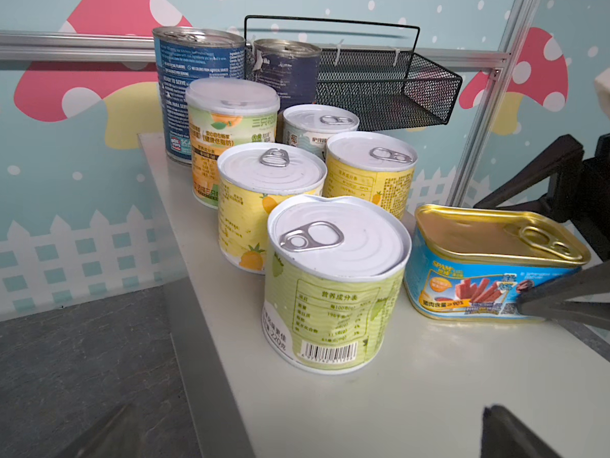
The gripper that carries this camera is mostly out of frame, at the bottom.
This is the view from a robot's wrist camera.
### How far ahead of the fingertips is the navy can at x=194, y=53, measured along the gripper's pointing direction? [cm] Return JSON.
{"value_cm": 27.5}

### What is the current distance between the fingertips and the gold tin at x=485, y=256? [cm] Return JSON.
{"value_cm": 15.1}

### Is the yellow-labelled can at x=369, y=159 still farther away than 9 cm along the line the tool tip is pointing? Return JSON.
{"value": true}

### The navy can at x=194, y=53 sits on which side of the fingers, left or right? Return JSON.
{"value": "left"}

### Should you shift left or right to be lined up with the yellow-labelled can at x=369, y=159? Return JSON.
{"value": "right"}

